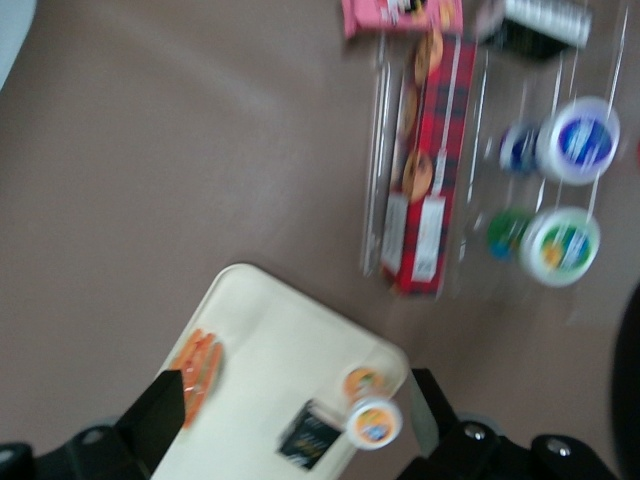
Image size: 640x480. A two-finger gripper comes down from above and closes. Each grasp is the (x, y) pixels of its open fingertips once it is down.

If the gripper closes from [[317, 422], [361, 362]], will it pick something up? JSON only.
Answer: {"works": false, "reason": "slips"}

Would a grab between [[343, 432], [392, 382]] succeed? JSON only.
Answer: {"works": true}

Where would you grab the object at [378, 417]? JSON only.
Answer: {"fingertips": [[337, 422], [403, 403]]}

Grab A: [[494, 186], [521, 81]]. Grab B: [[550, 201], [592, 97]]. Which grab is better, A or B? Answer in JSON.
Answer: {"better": "B", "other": "misses"}

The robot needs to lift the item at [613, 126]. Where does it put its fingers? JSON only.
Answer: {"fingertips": [[556, 96], [559, 192]]}

